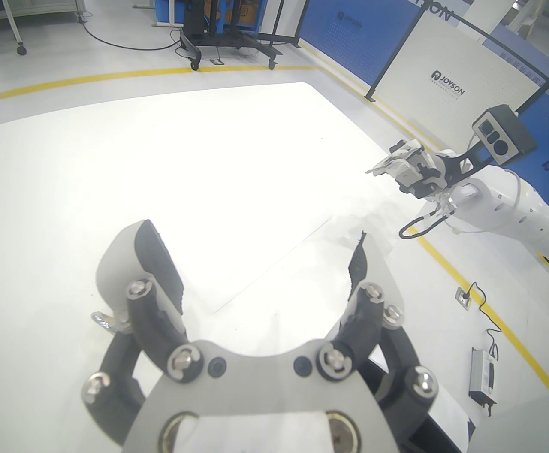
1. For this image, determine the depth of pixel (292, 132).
Approximately 54.9 cm.
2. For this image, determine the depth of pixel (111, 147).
Approximately 35.2 cm.
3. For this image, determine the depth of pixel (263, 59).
Approximately 244.7 cm.
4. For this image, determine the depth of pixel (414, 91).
Approximately 237.3 cm.
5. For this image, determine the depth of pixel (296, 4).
Approximately 259.0 cm.
